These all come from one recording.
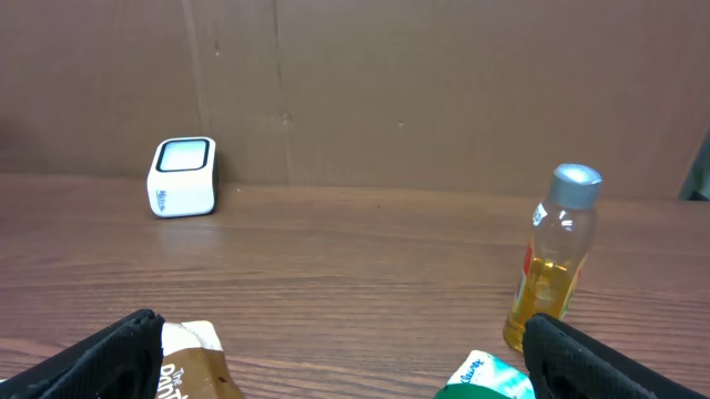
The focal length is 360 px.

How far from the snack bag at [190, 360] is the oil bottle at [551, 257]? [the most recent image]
29.0 cm
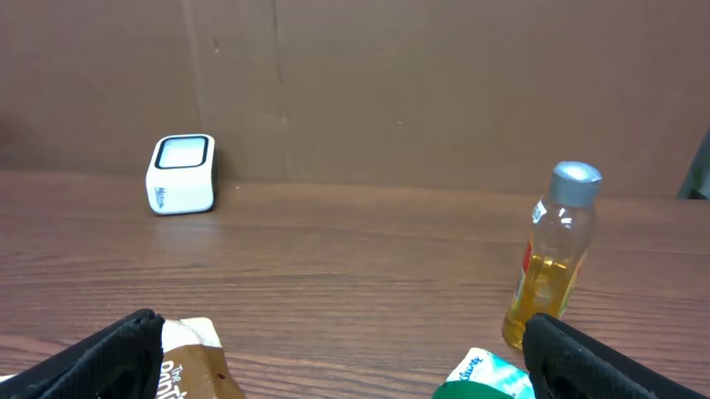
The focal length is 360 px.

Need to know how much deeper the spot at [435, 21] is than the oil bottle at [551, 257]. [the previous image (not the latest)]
24.0 cm
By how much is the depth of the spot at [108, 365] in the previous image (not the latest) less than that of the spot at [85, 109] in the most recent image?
56.6 cm
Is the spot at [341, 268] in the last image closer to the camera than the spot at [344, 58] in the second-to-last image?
yep
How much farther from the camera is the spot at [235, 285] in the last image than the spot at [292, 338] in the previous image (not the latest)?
6.2 cm
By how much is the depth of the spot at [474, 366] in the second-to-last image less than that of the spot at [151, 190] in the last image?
24.2 cm
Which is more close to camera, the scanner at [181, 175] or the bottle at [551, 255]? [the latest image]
the bottle
